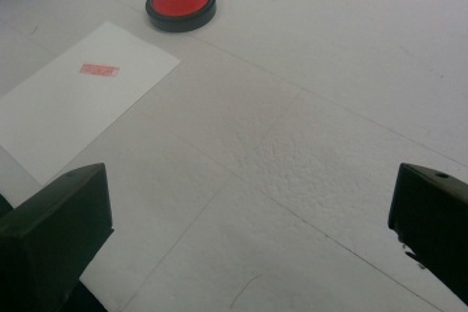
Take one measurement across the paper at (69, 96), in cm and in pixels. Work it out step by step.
Physical span ≈ 14.4 cm
Edges: (9, 151), (134, 38)
Apparent span = √((134 - 9)² + (151 - 38)²) = 169 px
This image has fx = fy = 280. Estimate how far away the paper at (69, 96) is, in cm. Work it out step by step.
Depth = focal length · physical span / apparent span = 280 · 14.4 / 169 = 23.9 cm
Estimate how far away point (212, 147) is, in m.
0.202
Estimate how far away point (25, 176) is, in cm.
20.2
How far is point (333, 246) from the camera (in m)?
0.163
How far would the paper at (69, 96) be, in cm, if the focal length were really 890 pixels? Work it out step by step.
Depth = focal length · physical span / apparent span = 890 · 14.4 / 169 = 75.8 cm
